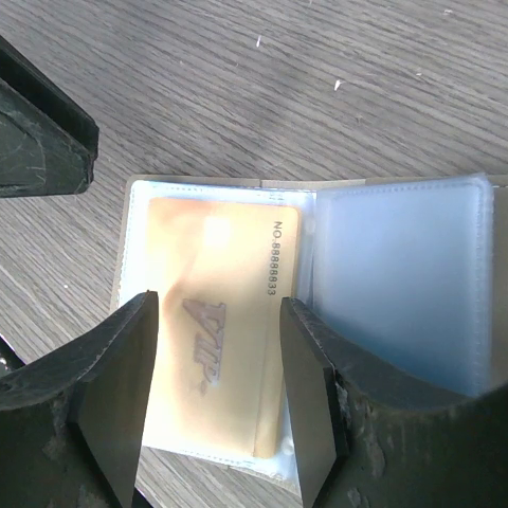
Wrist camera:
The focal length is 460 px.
Q1. If the card holder at (x=403, y=233) were shoved to the right across the picture, would it head toward the edge or the middle? Answer in JSON.
A1. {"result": "the edge"}

Q2. Suppose the image is mirrored so that its top and bottom trade places. Is the card holder at (x=403, y=233) then on the right or left side? Answer in JSON.
A2. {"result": "right"}

